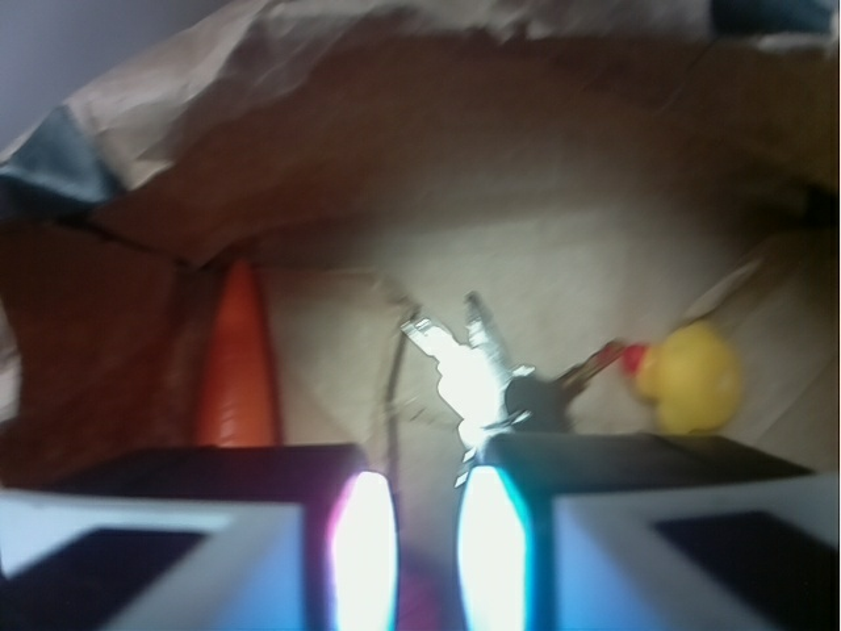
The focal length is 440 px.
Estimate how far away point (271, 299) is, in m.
0.183
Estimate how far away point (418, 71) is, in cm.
11.3
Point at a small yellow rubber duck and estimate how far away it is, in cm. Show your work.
Position in the image: (690, 373)
Edges: (646, 397), (739, 362)
Span in pixels = √((739 − 646)² + (397 − 362)²) = 99 px
Physical span ≈ 2.8 cm
Depth = focal length × physical span ÷ span in pixels = 440 × 2.8 ÷ 99 = 12.4 cm
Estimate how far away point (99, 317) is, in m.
0.139
